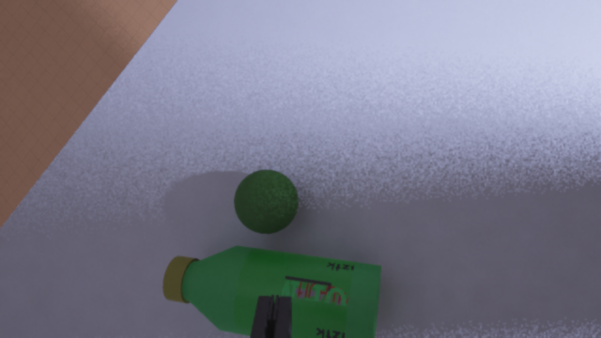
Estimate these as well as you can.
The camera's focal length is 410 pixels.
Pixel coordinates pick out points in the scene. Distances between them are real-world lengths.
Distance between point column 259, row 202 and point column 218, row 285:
55 mm
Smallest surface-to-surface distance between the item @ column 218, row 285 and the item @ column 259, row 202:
10 mm
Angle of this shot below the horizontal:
76°
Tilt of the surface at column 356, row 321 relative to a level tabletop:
2°
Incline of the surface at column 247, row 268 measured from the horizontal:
43°
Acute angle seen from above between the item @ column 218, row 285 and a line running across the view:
5°
